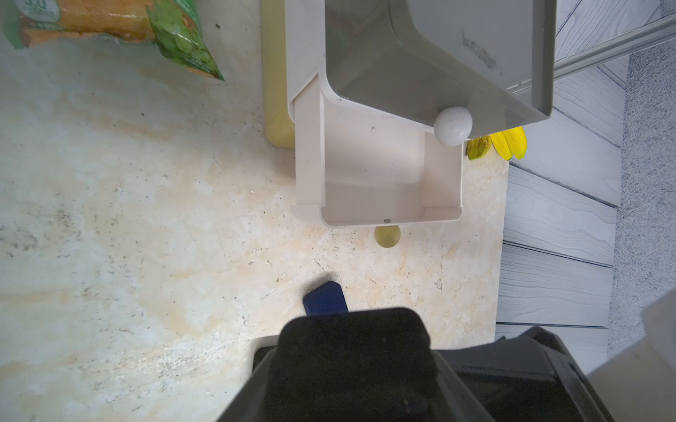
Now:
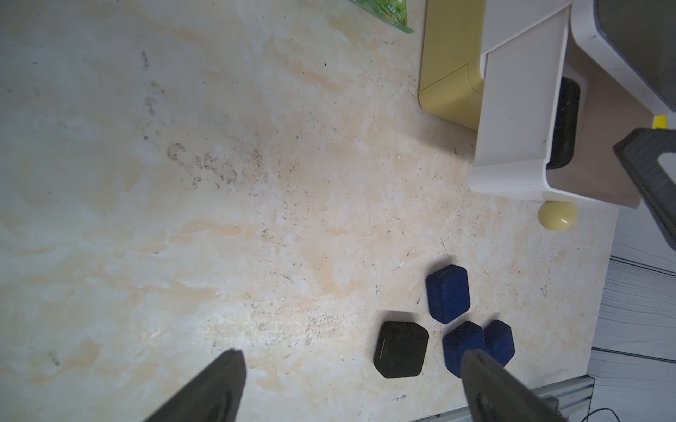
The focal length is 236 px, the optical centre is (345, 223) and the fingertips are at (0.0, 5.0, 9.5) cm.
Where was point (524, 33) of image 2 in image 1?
[307, 88]
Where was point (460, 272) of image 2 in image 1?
[333, 288]
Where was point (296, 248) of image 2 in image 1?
[132, 299]
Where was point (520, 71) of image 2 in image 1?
[306, 122]
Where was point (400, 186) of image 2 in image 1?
[258, 218]
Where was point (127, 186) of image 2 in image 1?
out of view
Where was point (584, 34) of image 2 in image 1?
[333, 98]
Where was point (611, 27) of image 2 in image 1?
[355, 89]
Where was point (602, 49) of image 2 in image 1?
[358, 106]
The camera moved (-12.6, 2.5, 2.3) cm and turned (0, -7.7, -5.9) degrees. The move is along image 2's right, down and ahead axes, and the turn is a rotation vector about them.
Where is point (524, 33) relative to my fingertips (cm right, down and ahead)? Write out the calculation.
Same point in image 1: (307, 88)
Lens distortion: small
Without the rotation = (307, 88) rotated by (0, 7.7, 5.9) degrees = (353, 88)
Disparity in x = 353 - 524 = -171 px
Pixels from centre = 353 - 345 = 8 px
Depth = (focal length * move right - pixels from centre * move ahead) / disparity = (236 * (-12.6) - 8 * 2.3) / (-171) = (-2973.6 - 18.4) / (-171) = -2992 / (-171) = 17.5 cm
Right of the camera: about 13.2 cm
Down from the camera: about -13.2 cm
Offset = (right, down, depth) - fingertips = (13.2, -13.2, 17.5) - (0.0, 5.0, 9.5) = (13.2, -18.2, 8.0) cm
Is that point where the fingertips would close? no
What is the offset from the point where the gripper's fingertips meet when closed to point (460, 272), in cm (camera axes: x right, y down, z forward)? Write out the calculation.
Same point in image 1: (333, 288)
Lens distortion: small
Without the rotation = (333, 288) rotated by (0, 7.7, 5.9) degrees = (358, 288)
Disparity in x = 358 - 460 = -102 px
Pixels from centre = 358 - 345 = 13 px
Depth = (focal length * move right - pixels from centre * move ahead) / disparity = (236 * (-12.6) - 13 * 2.3) / (-102) = (-2973.6 - 29.9) / (-102) = -3003.5 / (-102) = 29.4 cm
Right of the camera: about 14.2 cm
Down from the camera: about 5.7 cm
Offset = (right, down, depth) - fingertips = (14.2, 5.7, 29.4) - (0.0, 5.0, 9.5) = (14.2, 0.7, 19.9) cm
Is that point where the fingertips would close? no
